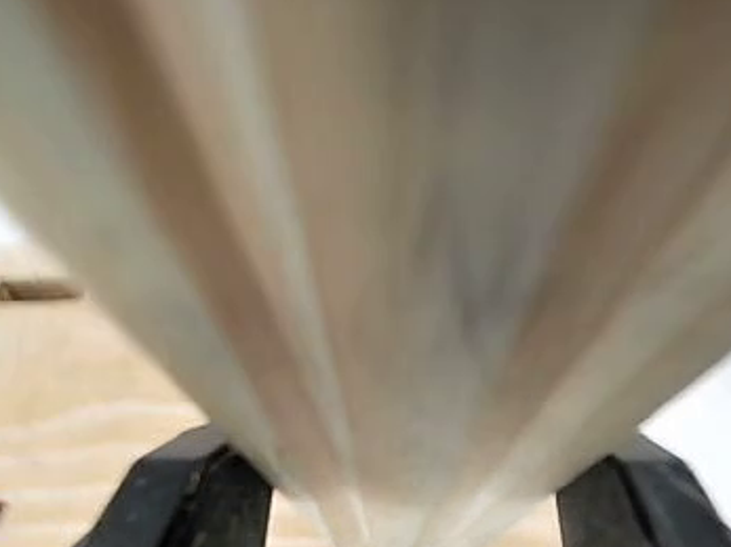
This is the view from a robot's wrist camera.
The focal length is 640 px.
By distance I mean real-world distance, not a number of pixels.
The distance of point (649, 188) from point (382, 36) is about 2 cm.
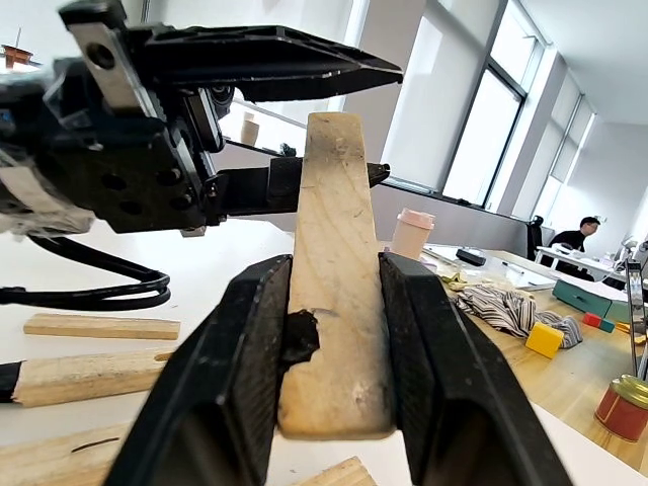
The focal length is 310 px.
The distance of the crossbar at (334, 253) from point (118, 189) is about 10 cm.
